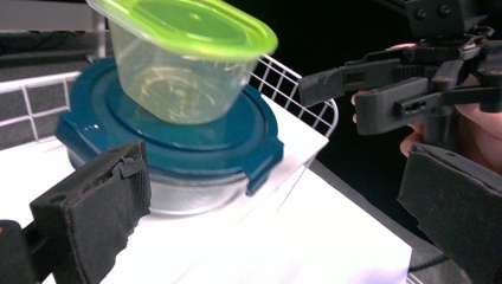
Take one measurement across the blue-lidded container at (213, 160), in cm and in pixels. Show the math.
True span ~ 13.6 cm
Edges: (60, 120), (276, 163)
Span in the image = sqrt((276 - 60)**2 + (163 - 120)**2) = 220 px
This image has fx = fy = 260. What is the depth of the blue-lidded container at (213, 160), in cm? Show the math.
Depth = focal length * true span / span in the image = 260 * 13.6 / 220 = 16.1 cm
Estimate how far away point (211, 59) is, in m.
0.131
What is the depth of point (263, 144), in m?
0.186
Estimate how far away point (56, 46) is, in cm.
166.5
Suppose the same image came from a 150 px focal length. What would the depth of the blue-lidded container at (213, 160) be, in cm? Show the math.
Depth = focal length * true span / span in the image = 150 * 13.6 / 220 = 9.3 cm
